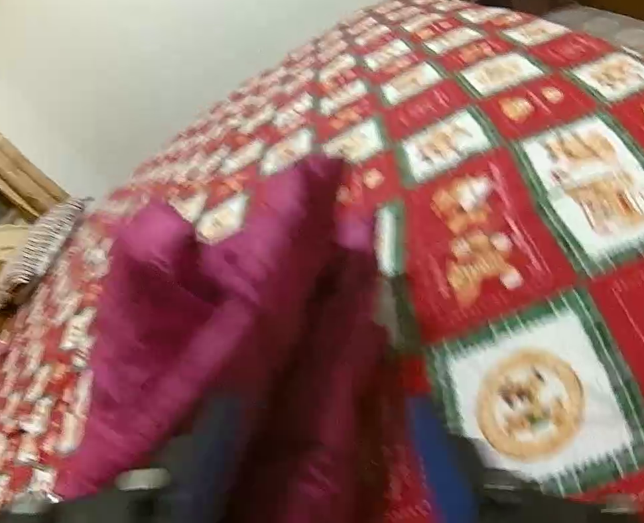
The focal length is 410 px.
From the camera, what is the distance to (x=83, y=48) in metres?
1.771

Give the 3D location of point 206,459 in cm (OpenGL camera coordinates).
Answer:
(-2.5, -4.3, -7.9)

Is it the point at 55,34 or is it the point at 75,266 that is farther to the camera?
the point at 55,34

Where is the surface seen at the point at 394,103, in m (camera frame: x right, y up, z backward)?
(0.088, 0.195, -0.469)

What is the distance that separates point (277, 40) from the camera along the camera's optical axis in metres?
1.933

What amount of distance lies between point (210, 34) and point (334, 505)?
2250mm

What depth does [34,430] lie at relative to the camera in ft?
1.565

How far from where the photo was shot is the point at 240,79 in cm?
203.9

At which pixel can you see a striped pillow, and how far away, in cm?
(39,251), 134.3 cm

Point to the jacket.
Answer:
(264, 377)

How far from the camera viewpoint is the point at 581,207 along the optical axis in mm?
211

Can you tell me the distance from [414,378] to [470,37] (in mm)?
506

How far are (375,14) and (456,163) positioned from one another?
2.760 ft

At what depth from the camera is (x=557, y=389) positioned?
15.5cm

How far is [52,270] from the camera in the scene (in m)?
1.281

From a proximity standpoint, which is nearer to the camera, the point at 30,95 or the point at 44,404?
the point at 44,404

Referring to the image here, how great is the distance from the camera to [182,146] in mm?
1132

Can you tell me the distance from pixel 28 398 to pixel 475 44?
932 millimetres

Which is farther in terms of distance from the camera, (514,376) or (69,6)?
(69,6)
